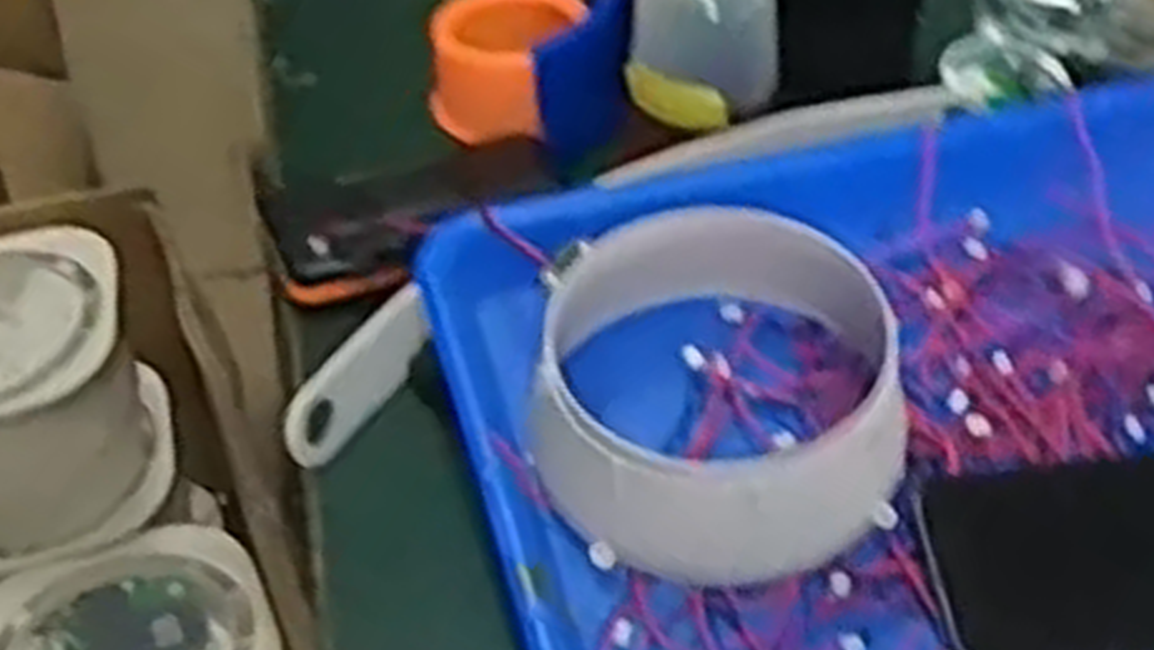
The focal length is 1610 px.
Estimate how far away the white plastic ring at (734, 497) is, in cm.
55.9
